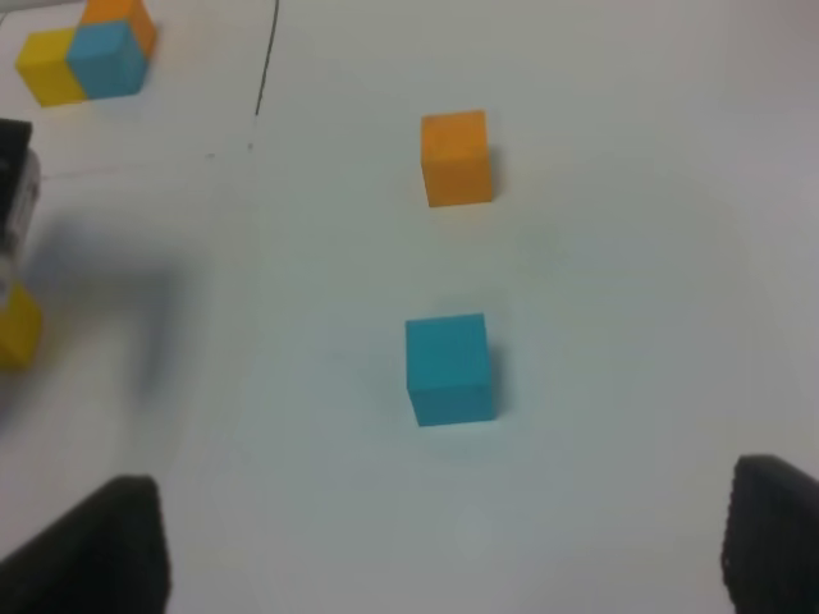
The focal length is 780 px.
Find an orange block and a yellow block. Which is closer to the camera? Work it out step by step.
Orange block: pixel (456, 165), depth ≈ 46.1 cm
Yellow block: pixel (44, 69), depth ≈ 58.1 cm
Depths: 46.1 < 58.1
Answer: orange block
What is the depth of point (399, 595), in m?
0.347
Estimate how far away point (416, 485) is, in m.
0.379
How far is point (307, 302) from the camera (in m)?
0.461
